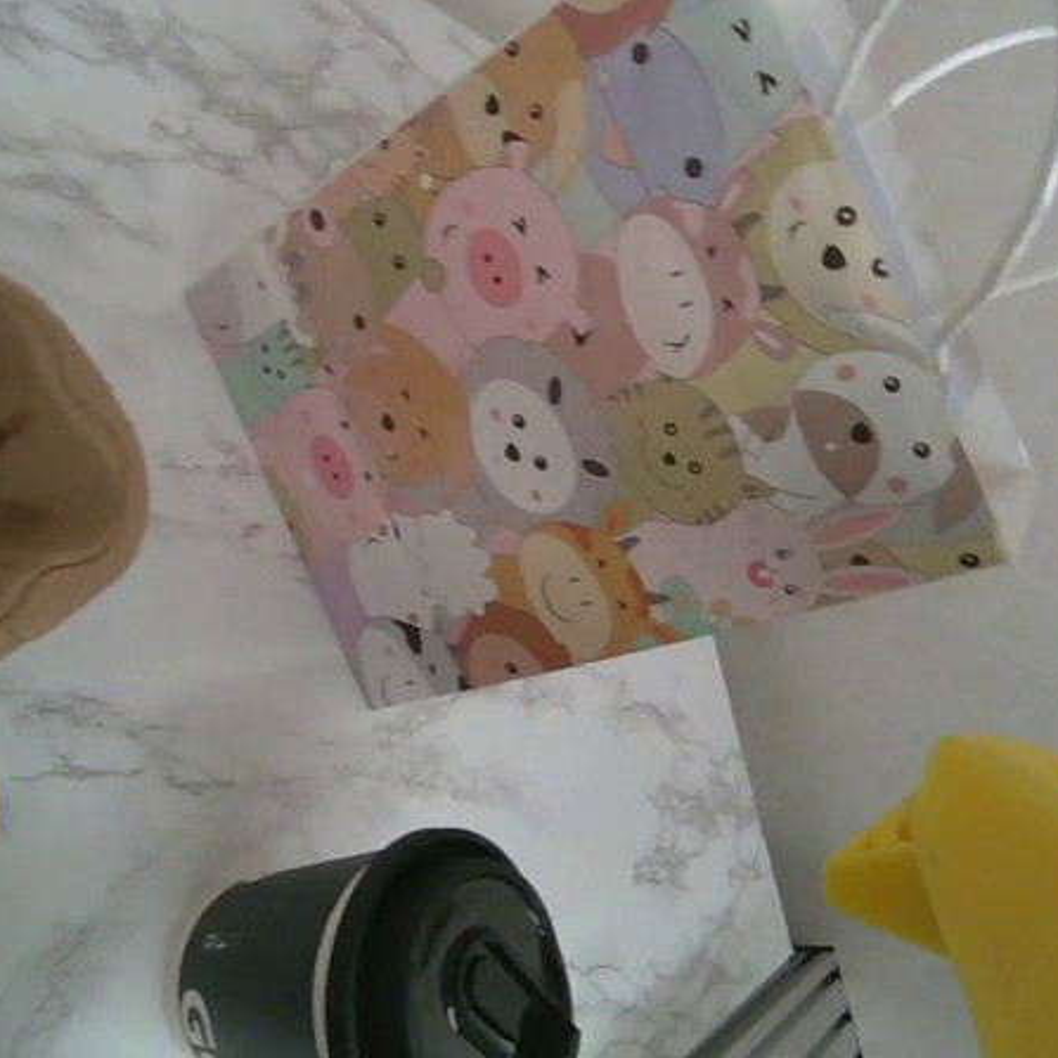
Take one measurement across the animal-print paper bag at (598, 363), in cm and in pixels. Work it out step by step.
Actual size ≈ 20.3 cm
Opposite edges: (481, 63), (705, 634)
Apparent size = √((705 - 481)² + (634 - 63)²) = 613 px
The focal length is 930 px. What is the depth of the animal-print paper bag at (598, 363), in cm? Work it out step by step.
Depth = focal length · actual size / apparent size = 930 · 20.3 / 613 = 30.8 cm
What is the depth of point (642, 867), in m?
0.546
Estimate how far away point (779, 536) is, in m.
0.291
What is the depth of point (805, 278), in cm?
26.0
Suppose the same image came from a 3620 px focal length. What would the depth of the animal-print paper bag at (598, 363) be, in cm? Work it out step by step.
Depth = focal length · actual size / apparent size = 3620 · 20.3 / 613 = 119.9 cm
